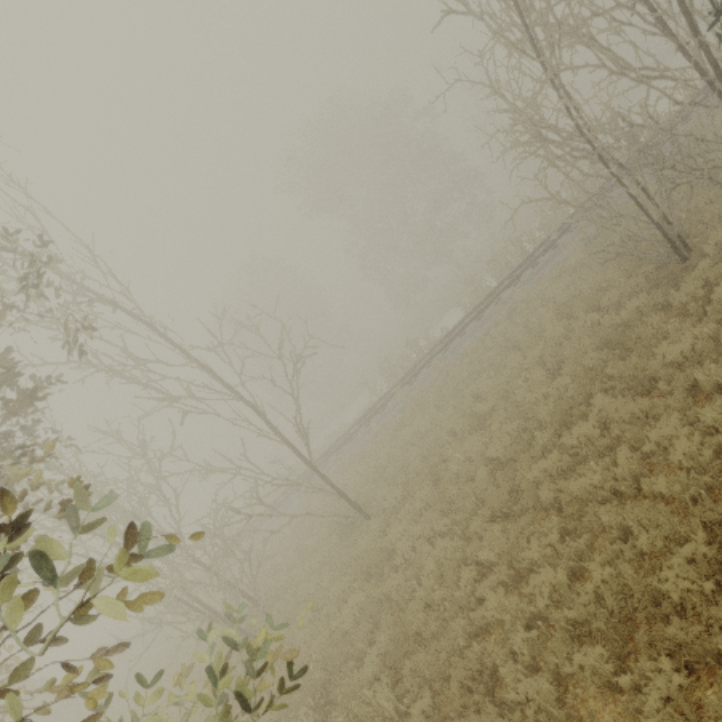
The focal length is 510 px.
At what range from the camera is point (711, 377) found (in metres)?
6.78

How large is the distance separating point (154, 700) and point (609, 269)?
1363cm

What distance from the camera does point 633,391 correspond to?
328 inches

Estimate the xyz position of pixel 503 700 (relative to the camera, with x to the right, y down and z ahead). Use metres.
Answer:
(1.64, 3.90, 5.49)

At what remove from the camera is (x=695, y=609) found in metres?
4.28

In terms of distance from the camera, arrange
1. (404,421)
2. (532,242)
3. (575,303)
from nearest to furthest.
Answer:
(575,303)
(404,421)
(532,242)

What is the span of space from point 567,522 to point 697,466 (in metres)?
2.21

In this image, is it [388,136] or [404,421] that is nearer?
[404,421]

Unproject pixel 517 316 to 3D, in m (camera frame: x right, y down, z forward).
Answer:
(5.65, -1.55, 17.90)

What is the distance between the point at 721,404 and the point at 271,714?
380 inches

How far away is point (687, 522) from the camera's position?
528 centimetres

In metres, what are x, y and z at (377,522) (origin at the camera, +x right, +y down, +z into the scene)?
(0.44, 4.07, 12.59)

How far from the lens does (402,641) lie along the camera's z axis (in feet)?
26.4

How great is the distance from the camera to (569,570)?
20.9 ft

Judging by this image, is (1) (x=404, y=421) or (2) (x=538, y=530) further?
(1) (x=404, y=421)

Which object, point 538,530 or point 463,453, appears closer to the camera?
point 538,530

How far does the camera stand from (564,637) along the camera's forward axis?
206 inches

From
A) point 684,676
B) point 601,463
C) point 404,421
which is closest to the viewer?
point 684,676

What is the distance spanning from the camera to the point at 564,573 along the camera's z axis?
234 inches

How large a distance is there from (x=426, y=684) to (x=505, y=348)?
34.2 ft
